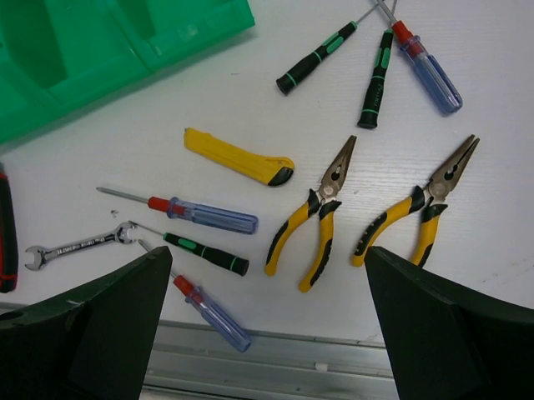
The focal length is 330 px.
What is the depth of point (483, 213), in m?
0.30
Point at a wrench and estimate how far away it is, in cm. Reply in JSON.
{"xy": [43, 254], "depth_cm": 38.4}
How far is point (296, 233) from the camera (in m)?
0.34
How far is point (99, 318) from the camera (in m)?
0.09
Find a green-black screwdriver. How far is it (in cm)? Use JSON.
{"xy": [368, 121], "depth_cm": 31.8}
